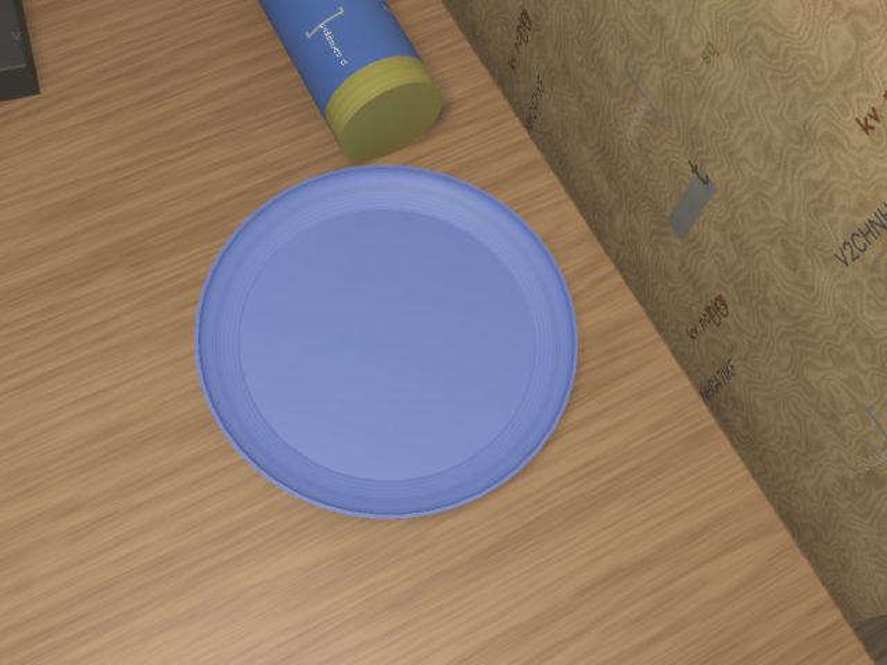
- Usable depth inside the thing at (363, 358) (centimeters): 0.9 cm
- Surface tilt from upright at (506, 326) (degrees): 90°
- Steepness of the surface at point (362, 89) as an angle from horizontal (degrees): 27°
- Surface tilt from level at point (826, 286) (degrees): 90°
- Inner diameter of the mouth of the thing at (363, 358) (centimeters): 15.7 cm
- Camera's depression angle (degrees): 67°
